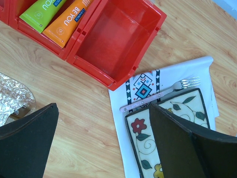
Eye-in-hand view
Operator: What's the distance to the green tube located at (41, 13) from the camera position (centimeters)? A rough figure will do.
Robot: The depth is 28 centimeters.
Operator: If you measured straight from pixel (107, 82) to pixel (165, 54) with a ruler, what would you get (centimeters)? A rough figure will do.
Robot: Around 17 centimeters, point to point.
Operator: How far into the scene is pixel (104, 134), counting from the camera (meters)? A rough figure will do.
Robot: Maybe 0.38 meters.
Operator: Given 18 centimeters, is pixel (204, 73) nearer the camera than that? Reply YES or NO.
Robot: NO
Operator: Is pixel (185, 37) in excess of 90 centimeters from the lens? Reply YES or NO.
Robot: NO
